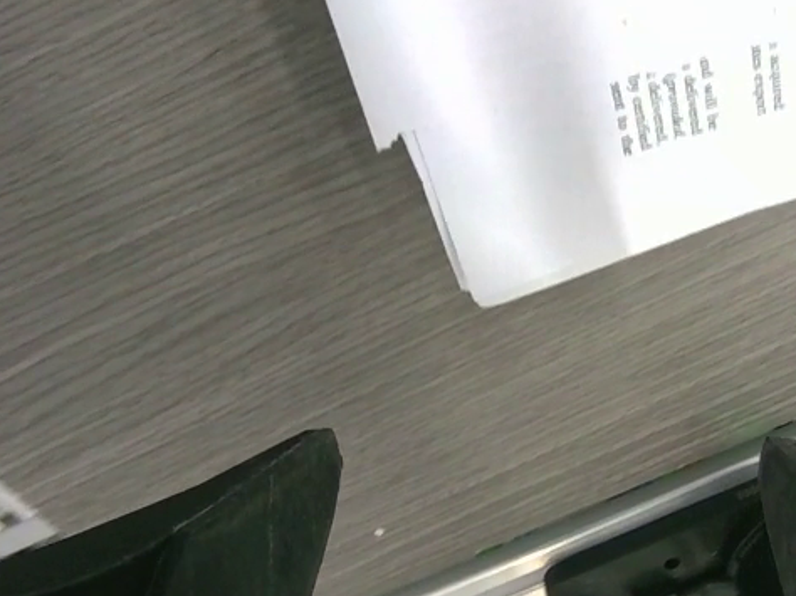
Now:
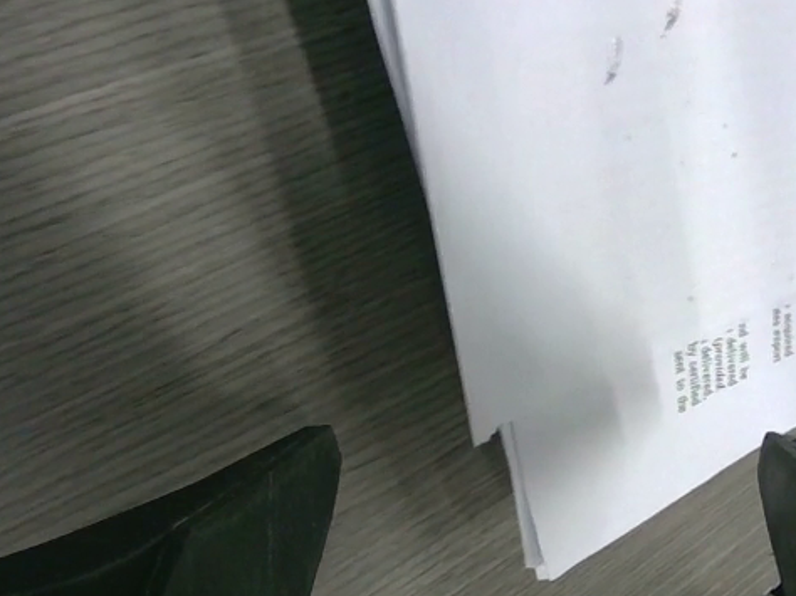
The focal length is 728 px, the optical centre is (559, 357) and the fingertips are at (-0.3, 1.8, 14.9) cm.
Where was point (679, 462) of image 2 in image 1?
[634, 214]
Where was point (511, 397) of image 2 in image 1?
[406, 103]
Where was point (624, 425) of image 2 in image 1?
[550, 158]
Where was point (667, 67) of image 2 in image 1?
out of view
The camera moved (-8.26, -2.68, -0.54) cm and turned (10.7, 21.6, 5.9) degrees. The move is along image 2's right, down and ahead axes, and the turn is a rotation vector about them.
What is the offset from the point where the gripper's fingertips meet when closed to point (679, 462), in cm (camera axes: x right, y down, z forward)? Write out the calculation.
Same point in image 1: (634, 214)
Lens distortion: small
Corrected for the turn = (634, 214) rotated by (-10.7, -21.6, -5.9) degrees = (347, 358)
Parallax in x = 347 − 679 = -332 px
Pixels from centre = 347 − 559 = -212 px
Depth = (focal length × move right − pixels from centre × move ahead) / parallax = (728 × (-8.26) − (-212) × (-0.54)) / (-332) = (-6013.28 − 114.48) / (-332) = -6127.76 / (-332) = 18.5 cm
Right of the camera = (x − centre x) × depth / focal length = (679 − 559) × 18.5 / 728 = 3.0 cm
Down from the camera = (y − centre y) × depth / focal length = (462 − 357) × 18.5 / 728 = 2.7 cm
From the fingertips = (right, down, depth) − fingertips = (3.0, 2.7, 18.5) − (-0.3, 1.8, 14.9) = (3.3, 0.9, 3.6) cm
Between the fingers? no
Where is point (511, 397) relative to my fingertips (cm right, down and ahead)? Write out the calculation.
Same point in image 1: (406, 103)
Lens distortion: small
Corrected for the turn = (406, 103) rotated by (-10.7, -21.6, -5.9) degrees = (71, 253)
Parallax in x = 71 − 511 = -440 px
Pixels from centre = 71 − 559 = -488 px
Depth = (focal length × move right − pixels from centre × move ahead) / parallax = (728 × (-8.26) − (-488) × (-0.54)) / (-440) = (-6013.28 − 263.52) / (-440) = -6276.8 / (-440) = 14.3 cm
Right of the camera = (x − centre x) × depth / focal length = (511 − 559) × 14.3 / 728 = -0.9 cm
Down from the camera = (y − centre y) × depth / focal length = (397 − 357) × 14.3 / 728 = 0.8 cm
From the fingertips = (right, down, depth) − fingertips = (-0.9, 0.8, 14.3) − (-0.3, 1.8, 14.9) = (-0.6, -1.0, -0.6) cm
Between the fingers? maybe
